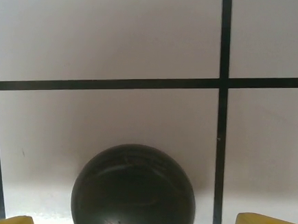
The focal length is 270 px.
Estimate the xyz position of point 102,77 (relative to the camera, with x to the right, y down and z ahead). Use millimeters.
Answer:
(-19, -14, 113)

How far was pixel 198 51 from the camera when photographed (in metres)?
0.112

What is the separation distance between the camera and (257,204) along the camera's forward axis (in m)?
0.118

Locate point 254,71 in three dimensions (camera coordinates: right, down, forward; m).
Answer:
(0.042, -0.016, 0.113)

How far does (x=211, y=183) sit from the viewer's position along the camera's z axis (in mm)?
117

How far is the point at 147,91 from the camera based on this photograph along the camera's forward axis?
0.113 metres

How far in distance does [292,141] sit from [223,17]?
0.189ft

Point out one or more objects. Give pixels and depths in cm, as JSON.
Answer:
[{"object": "round black charging case", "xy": [133, 203], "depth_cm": 10.1}]

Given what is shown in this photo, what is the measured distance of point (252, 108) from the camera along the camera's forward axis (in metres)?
0.114

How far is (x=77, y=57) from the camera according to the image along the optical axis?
0.368ft

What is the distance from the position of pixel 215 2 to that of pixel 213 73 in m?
0.027

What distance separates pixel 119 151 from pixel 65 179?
0.101 feet

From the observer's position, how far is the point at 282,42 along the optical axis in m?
0.111

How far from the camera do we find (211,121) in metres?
0.115
